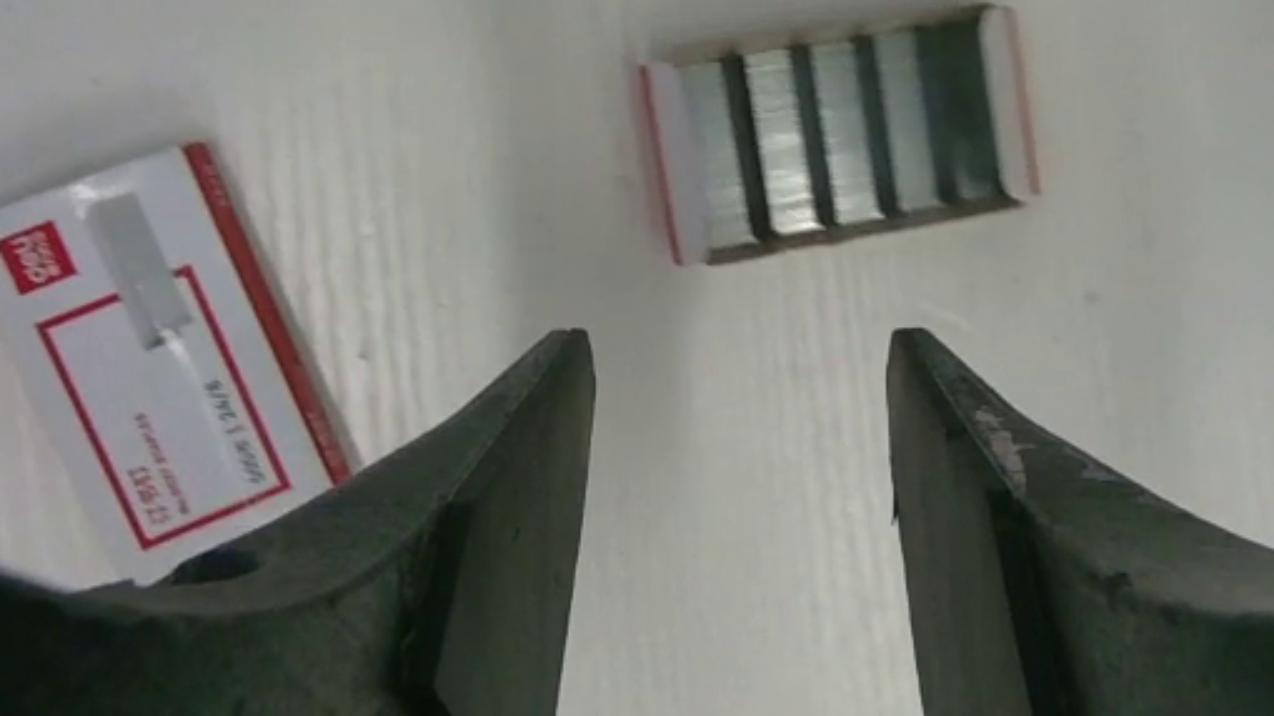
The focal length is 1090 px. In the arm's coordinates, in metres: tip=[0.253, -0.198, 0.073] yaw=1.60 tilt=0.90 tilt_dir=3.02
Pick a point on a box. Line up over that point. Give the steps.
Box: at (113, 264)
Spot straight below the gripper: (681, 315)
Error right in the picture ≈ -0.098 m
Error up in the picture ≈ 0.013 m
Picture right, in the arm's axes = (cos(yaw), sin(yaw)) = (cos(1.60), sin(1.60)) = (-0.029, 1.000)
Picture up, in the arm's axes = (-sin(yaw), cos(yaw)) = (-1.000, -0.029)
Move = error right * picture right + error up * picture up = -0.098 * (-0.029, 1.000) + 0.013 * (-1.000, -0.029) = (-0.010, -0.098) m
New position = tip + move = (0.253, -0.198) + (-0.010, -0.098) = (0.243, -0.296) m
Distance to move = sqrt((-0.010)^2 + (-0.098)^2) = 0.099 m
Lined up before the move (within 0.02 m)? 0.099 >= 0.02, so no
